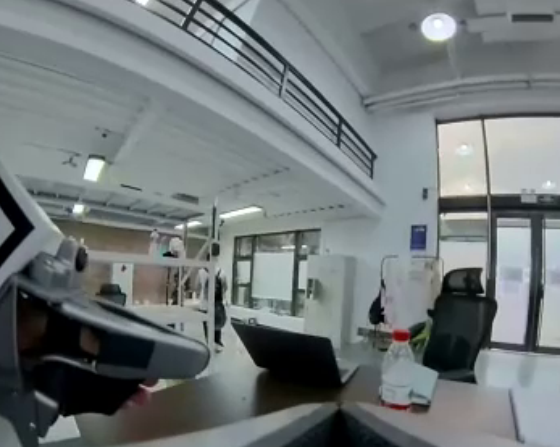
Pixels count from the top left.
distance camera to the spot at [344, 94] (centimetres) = 421.4
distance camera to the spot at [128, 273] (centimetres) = 568.2
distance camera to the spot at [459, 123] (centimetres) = 394.5
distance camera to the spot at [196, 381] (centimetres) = 61.9
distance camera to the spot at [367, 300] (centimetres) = 398.7
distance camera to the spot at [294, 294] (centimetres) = 527.6
